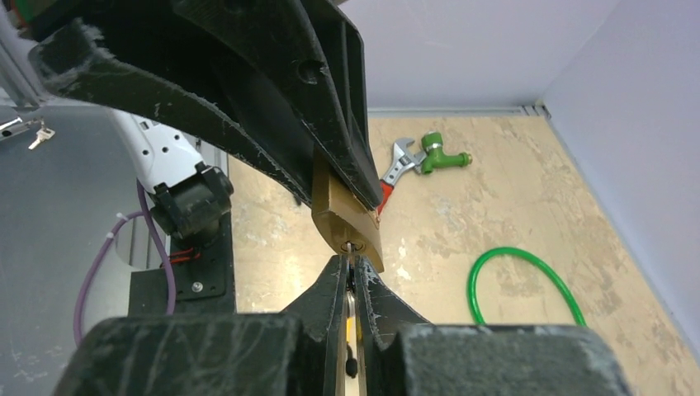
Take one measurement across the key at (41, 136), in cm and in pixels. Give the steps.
Actual size: about 4.0 cm
Edges: (30, 148), (50, 128)
Size in the image = sqrt((50 - 30)^2 + (148 - 128)^2) = 28 px
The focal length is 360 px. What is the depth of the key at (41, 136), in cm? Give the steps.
Depth = focal length * actual size / size in the image = 360 * 4.0 / 28 = 51.4 cm
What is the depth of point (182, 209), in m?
0.389
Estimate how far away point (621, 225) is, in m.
0.704
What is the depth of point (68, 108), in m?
0.580
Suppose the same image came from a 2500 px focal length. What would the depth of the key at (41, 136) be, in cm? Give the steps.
Depth = focal length * actual size / size in the image = 2500 * 4.0 / 28 = 357.1 cm
